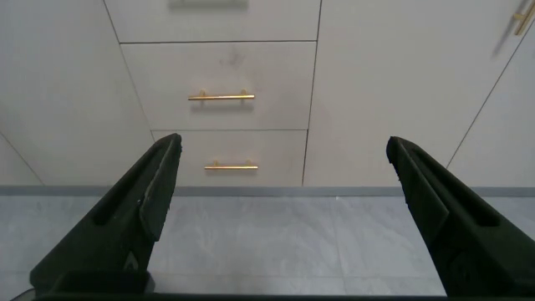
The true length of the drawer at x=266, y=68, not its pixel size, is 41.8 centimetres.
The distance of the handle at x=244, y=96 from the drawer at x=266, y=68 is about 8.6 centimetres.
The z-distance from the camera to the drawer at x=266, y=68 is 62.1 centimetres.
